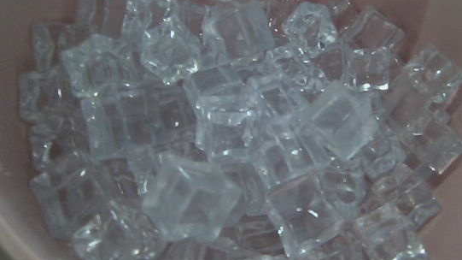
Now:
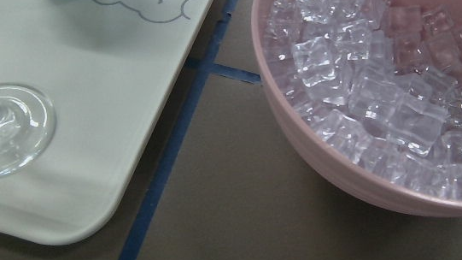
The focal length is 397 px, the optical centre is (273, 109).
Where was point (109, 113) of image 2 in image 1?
out of view
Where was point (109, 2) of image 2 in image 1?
out of view
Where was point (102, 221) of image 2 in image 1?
out of view
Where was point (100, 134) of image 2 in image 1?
out of view
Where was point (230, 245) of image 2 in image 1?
out of view
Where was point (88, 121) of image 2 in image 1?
out of view
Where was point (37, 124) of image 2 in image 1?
out of view
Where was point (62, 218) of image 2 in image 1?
out of view
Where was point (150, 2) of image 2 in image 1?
out of view
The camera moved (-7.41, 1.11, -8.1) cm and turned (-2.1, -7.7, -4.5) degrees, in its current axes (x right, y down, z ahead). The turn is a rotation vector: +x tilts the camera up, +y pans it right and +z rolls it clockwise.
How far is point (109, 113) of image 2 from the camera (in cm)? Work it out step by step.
Same point in image 1: out of view, so can't triangulate
Depth by eye ≈ 27.8 cm
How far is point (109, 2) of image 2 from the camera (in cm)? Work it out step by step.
Same point in image 1: out of view, so can't triangulate
Depth by eye ≈ 33.0 cm
